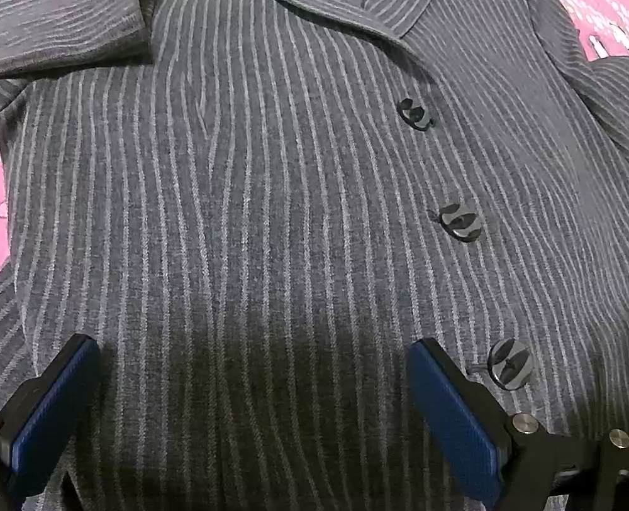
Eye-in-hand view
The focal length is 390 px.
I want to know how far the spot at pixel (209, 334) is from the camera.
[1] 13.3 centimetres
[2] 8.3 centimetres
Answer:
1
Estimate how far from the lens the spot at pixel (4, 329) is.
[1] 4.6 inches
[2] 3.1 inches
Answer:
1
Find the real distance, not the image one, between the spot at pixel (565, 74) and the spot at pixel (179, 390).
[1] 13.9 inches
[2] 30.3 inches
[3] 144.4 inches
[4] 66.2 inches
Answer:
1
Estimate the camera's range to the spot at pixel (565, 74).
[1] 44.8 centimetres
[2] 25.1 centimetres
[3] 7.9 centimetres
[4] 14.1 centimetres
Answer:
2
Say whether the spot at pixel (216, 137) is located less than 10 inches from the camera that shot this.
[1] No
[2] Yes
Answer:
2
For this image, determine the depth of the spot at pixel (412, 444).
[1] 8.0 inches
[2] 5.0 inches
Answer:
2
